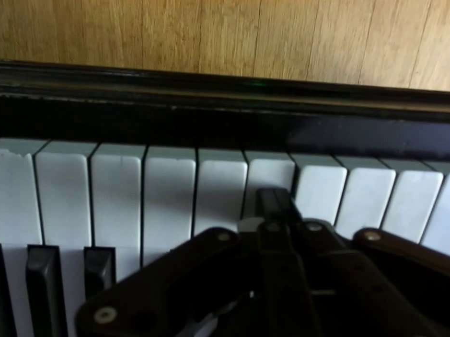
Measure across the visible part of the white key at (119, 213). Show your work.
Actual size ≈ 2.2 cm
Edge pixels: (93, 212), (141, 214)
Size in the image = sqrt((141 - 93)^2 + (214 - 212)^2) = 48 px
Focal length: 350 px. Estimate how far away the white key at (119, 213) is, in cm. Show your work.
Depth = focal length * actual size / size in the image = 350 * 2.2 / 48 = 16.0 cm
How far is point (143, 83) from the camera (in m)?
0.20
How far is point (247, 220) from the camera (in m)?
0.16
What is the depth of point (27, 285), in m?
0.17
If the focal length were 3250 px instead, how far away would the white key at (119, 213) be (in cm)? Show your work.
Depth = focal length * actual size / size in the image = 3250 * 2.2 / 48 = 149.0 cm
